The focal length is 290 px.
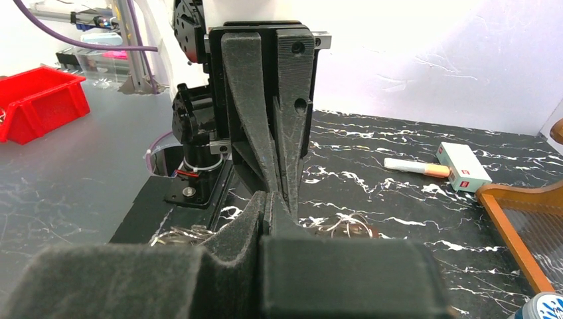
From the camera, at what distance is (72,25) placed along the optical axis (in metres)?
1.022

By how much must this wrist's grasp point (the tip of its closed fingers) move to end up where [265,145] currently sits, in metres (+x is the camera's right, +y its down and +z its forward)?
(-0.002, -0.027, 0.019)

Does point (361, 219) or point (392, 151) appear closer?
point (361, 219)

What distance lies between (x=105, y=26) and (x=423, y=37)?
3.319ft

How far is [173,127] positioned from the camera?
0.439 meters

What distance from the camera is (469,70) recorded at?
66.5 cm

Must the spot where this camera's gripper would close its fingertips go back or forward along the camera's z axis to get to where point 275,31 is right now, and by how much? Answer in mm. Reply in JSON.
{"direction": "forward", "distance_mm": 19}

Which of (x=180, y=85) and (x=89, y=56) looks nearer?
(x=180, y=85)

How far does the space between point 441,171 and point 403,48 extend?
0.987ft

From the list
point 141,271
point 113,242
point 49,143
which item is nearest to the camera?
point 141,271

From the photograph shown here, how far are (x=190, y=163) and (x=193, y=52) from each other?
0.224m

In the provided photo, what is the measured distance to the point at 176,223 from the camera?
409 mm

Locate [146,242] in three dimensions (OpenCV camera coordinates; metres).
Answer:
(-0.178, 0.106, 0.377)

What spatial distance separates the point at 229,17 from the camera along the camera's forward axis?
0.173 metres

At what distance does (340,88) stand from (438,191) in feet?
1.115

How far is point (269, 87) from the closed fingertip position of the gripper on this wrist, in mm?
70

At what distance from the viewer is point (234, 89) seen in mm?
165

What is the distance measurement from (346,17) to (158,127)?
0.468m

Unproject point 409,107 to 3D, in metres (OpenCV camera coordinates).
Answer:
(0.323, -0.140, 0.727)

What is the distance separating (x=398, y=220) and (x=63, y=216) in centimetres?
49.1

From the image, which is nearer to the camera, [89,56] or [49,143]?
[49,143]

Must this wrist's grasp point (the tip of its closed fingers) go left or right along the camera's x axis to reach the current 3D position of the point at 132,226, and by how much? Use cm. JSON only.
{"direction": "left", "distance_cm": 19.9}

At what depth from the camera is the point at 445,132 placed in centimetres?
68.3

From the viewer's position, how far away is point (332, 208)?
0.456 metres

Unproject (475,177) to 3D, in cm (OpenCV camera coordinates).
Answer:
(33.8, 2.6, 49.7)

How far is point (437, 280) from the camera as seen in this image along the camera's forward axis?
3.1 centimetres

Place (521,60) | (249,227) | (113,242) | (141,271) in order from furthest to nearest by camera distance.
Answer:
1. (521,60)
2. (113,242)
3. (249,227)
4. (141,271)
